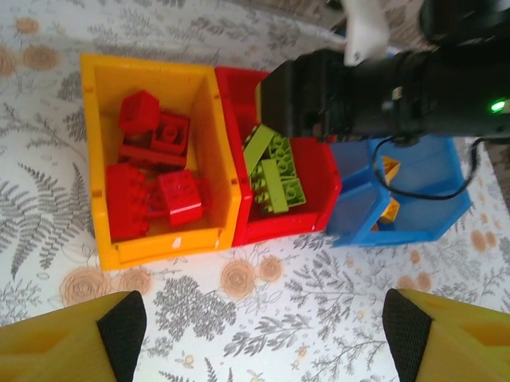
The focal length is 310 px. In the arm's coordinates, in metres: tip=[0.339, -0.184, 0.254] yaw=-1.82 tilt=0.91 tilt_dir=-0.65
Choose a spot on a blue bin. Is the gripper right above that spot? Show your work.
Blue bin: pixel (414, 227)
Where the gripper would land: (150, 308)
Offset right in the picture ≈ 0.340 m
Offset up in the picture ≈ 0.103 m
Picture right, in the arm's axes = (cos(yaw), sin(yaw)) = (cos(-1.82), sin(-1.82)) = (-0.247, -0.969)
Picture up, in the arm's axes = (-sin(yaw), cos(yaw)) = (0.969, -0.247)
Move = offset right * picture right + offset up * picture up = 0.340 * (-0.247, -0.969) + 0.103 * (0.969, -0.247) = (0.016, -0.355) m
Target = tip + move = (0.339, -0.184) + (0.016, -0.355) = (0.355, -0.539) m
Length of the move = sqrt(0.016^2 + (-0.355)^2) = 0.355 m
Lined up (within 0.02 m)? 0.355 >= 0.02, so no
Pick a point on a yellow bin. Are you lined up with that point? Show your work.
Yellow bin: pixel (96, 159)
Where the gripper would land: (150, 308)
Offset right in the picture ≈ -0.063 m
Offset up in the picture ≈ 0.108 m
Picture right, in the arm's axes = (cos(yaw), sin(yaw)) = (cos(-1.82), sin(-1.82)) = (-0.247, -0.969)
Picture up, in the arm's axes = (-sin(yaw), cos(yaw)) = (0.969, -0.247)
Move = offset right * picture right + offset up * picture up = -0.063 * (-0.247, -0.969) + 0.108 * (0.969, -0.247) = (0.120, 0.034) m
Target = tip + move = (0.339, -0.184) + (0.120, 0.034) = (0.459, -0.150) m
Length of the move = sqrt(0.120^2 + 0.034^2) = 0.125 m
Lined up (within 0.02 m)? 0.125 >= 0.02, so no
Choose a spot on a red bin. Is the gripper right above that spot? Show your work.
Red bin: pixel (279, 227)
Where the gripper would land: (150, 308)
Offset right in the picture ≈ 0.120 m
Offset up in the picture ≈ 0.081 m
Picture right, in the arm's axes = (cos(yaw), sin(yaw)) = (cos(-1.82), sin(-1.82)) = (-0.247, -0.969)
Picture up, in the arm's axes = (-sin(yaw), cos(yaw)) = (0.969, -0.247)
Move = offset right * picture right + offset up * picture up = 0.120 * (-0.247, -0.969) + 0.081 * (0.969, -0.247) = (0.049, -0.136) m
Target = tip + move = (0.339, -0.184) + (0.049, -0.136) = (0.388, -0.320) m
Length of the move = sqrt(0.049^2 + (-0.136)^2) = 0.145 m
Lined up (within 0.02 m)? 0.145 >= 0.02, so no
